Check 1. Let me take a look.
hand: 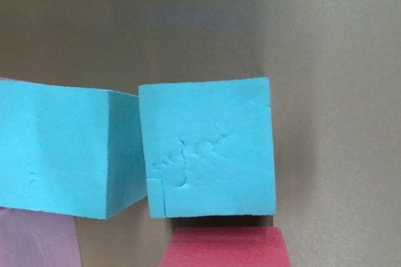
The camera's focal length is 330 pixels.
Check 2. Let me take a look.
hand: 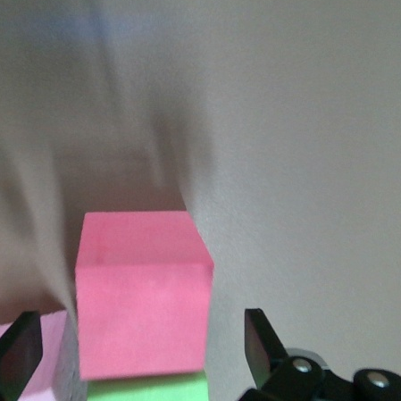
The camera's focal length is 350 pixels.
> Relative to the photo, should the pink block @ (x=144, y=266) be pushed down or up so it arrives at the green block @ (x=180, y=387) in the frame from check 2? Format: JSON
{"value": "down"}
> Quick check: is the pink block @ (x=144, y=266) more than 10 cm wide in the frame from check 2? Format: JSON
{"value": false}
